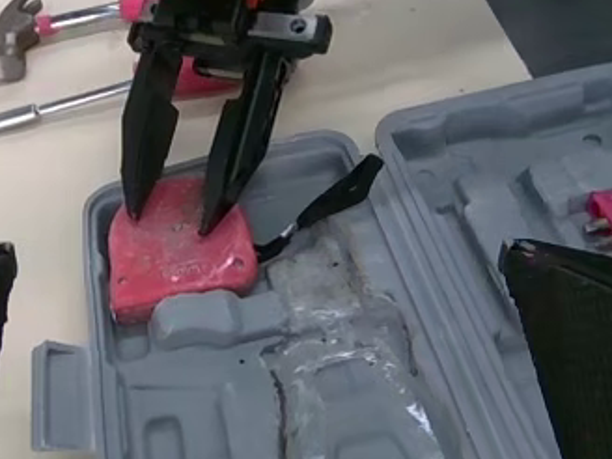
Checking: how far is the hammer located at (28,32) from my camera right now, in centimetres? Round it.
It's roughly 40 cm from the lens.
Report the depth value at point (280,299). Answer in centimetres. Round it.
I'd estimate 27 cm.
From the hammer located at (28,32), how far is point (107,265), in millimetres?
Straight line: 185 mm.
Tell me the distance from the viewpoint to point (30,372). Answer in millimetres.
I'd estimate 272 mm.
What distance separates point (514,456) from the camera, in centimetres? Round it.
Estimated at 23 cm.
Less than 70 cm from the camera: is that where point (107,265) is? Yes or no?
yes
